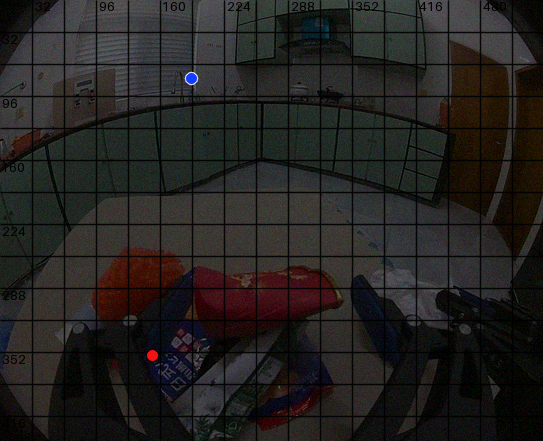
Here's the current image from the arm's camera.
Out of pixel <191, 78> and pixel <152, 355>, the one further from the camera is pixel <191, 78>.
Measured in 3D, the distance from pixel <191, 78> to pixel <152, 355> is 267 centimeters.
